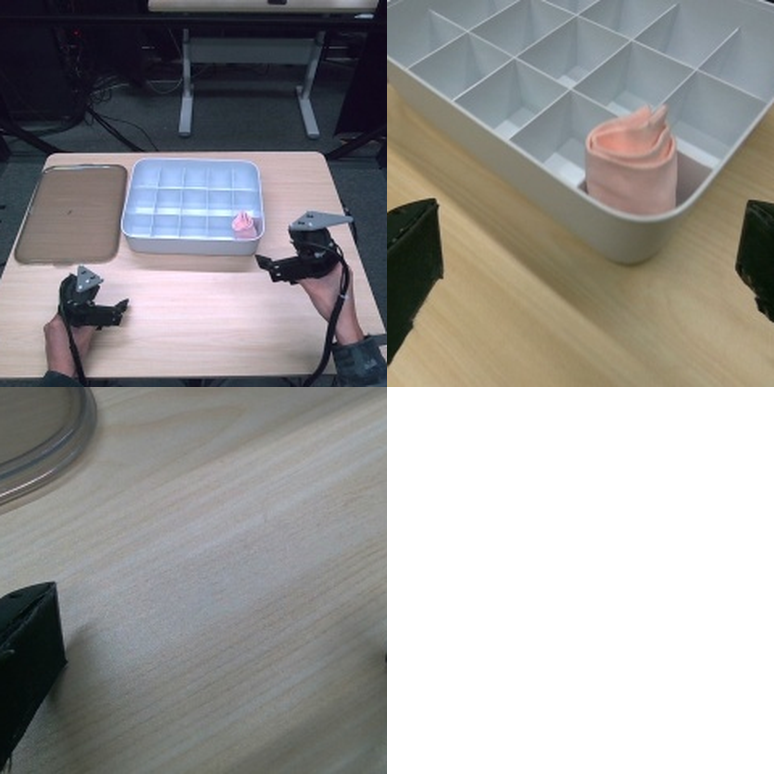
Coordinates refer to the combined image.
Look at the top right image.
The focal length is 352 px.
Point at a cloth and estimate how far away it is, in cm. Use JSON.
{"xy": [632, 166], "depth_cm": 19.5}
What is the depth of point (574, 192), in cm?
19.0
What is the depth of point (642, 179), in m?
0.199
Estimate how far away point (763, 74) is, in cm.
31.0
